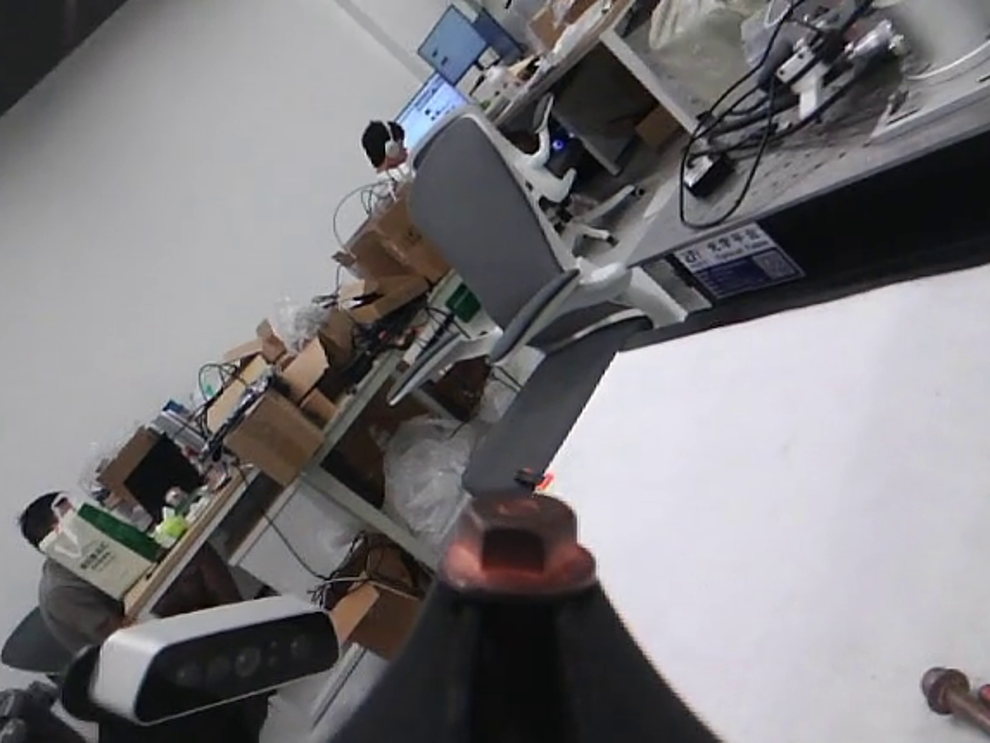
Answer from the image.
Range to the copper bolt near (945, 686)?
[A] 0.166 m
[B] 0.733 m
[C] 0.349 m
[C]
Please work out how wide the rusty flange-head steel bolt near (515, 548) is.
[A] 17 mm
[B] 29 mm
[A]
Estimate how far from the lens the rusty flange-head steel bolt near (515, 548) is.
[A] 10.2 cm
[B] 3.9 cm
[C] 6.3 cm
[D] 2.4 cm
[A]
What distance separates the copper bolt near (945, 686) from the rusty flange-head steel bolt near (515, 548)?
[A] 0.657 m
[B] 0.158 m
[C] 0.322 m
[C]
